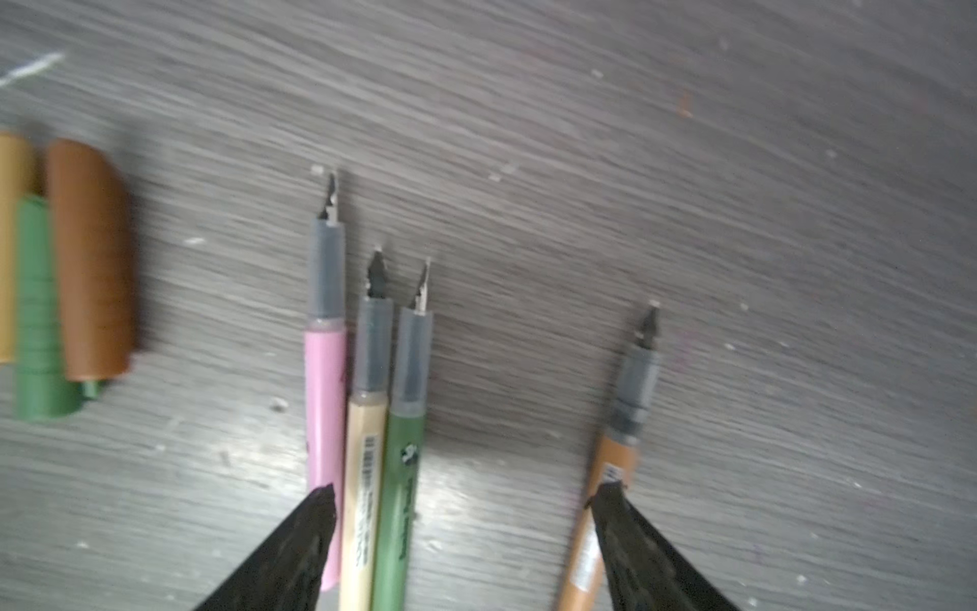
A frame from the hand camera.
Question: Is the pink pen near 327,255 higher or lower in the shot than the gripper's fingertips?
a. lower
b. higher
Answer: b. higher

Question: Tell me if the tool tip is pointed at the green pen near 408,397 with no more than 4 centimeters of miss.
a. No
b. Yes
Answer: b. Yes

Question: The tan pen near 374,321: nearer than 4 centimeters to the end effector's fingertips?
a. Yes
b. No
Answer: b. No

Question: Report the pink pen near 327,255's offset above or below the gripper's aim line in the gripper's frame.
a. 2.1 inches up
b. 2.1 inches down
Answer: a. 2.1 inches up

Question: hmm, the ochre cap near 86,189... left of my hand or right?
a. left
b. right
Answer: a. left

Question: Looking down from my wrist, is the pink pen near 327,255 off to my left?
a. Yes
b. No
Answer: a. Yes

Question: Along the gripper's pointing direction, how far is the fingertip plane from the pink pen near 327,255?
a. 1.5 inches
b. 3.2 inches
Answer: a. 1.5 inches

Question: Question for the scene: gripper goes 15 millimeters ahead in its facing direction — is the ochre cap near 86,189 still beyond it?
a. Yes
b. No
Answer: a. Yes

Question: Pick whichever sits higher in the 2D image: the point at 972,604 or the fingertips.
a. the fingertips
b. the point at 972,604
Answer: a. the fingertips

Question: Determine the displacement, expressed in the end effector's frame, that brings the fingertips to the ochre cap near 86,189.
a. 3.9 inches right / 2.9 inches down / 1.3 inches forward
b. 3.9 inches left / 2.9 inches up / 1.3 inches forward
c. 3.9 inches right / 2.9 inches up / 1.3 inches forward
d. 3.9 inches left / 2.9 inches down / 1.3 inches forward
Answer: b. 3.9 inches left / 2.9 inches up / 1.3 inches forward

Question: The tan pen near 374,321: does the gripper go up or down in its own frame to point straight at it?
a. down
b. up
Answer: b. up

